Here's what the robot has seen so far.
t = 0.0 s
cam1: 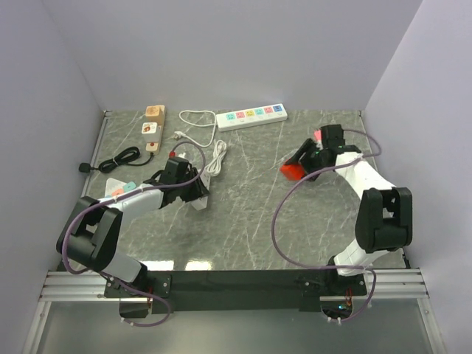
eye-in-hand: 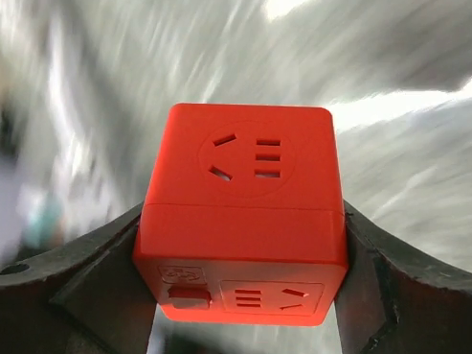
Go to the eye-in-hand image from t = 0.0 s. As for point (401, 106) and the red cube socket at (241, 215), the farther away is point (401, 106).
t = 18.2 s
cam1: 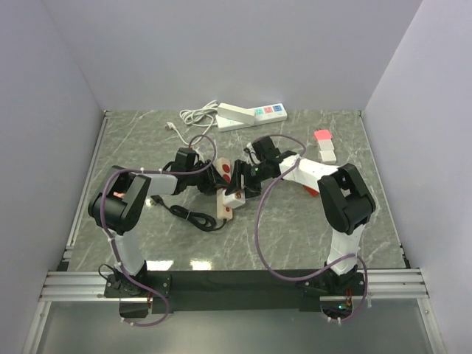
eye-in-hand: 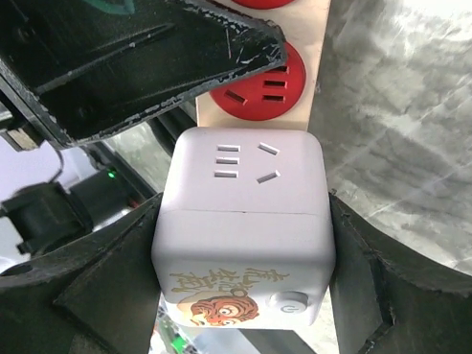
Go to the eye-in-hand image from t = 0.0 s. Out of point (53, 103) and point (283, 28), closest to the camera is point (283, 28).
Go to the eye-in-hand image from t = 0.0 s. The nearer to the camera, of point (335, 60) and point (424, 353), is point (424, 353).
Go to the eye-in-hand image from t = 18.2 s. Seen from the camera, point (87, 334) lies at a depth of 81 millimeters.
